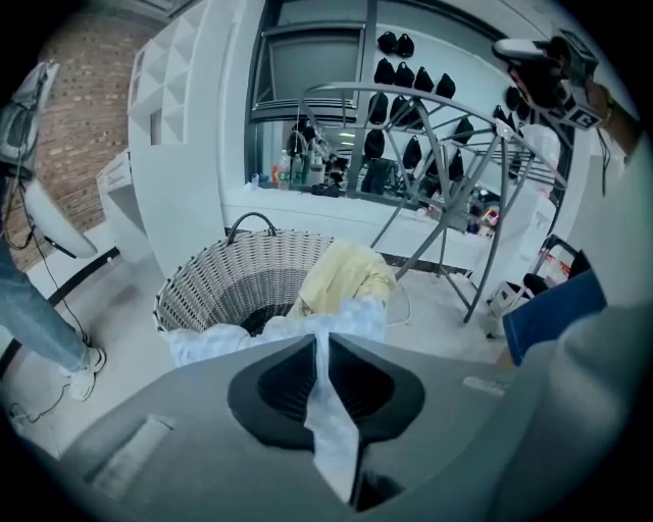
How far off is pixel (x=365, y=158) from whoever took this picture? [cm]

112.6 cm

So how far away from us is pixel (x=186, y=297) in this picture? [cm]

28.0 cm

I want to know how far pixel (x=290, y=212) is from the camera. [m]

1.069 m

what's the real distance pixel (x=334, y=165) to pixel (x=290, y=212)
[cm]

62.5 cm

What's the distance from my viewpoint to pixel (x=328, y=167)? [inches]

50.5 in

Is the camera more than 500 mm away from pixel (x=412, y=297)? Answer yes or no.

yes

